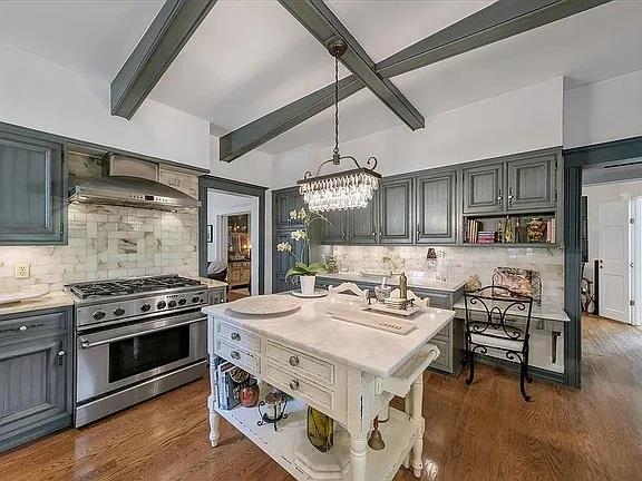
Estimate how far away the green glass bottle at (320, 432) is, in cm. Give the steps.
Edge pixels: (319, 411), (319, 451)
Real size ≈ 21.7 cm
Size in pixels = 451 - 411 = 40 px
Focal length ≈ 290 px
Depth = focal length * real size / size in pixels = 290 * 21.7 / 40 = 157.3 cm
